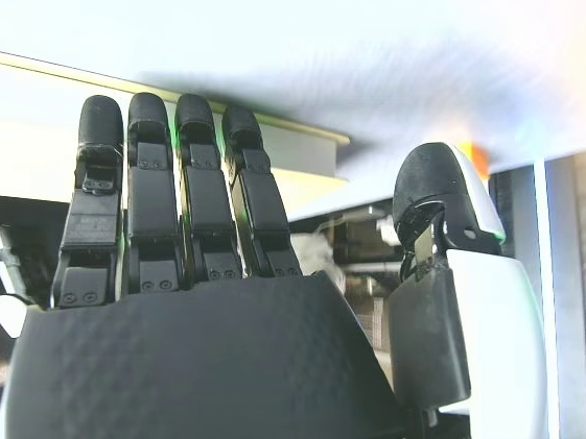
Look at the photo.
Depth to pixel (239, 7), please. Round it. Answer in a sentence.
The depth of pixel (239, 7) is 12 cm.

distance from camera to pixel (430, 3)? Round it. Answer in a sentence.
The image puts pixel (430, 3) at a depth of 12 cm.

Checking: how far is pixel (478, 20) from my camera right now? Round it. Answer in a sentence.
Pixel (478, 20) has a depth from the camera of 12 cm.

